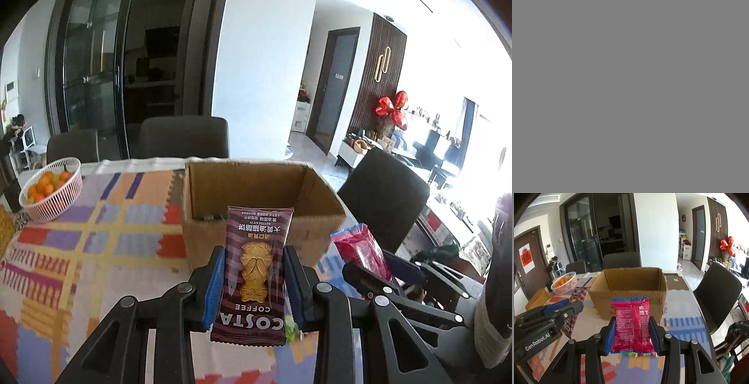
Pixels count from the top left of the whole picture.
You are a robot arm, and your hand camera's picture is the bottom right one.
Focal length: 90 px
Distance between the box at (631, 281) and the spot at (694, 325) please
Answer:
12.4 inches
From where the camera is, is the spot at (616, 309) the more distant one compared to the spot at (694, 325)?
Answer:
No
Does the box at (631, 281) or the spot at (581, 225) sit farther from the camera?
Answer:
The spot at (581, 225)
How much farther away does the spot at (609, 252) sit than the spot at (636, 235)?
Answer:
86.5 inches
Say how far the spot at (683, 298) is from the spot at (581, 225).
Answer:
77.3 inches
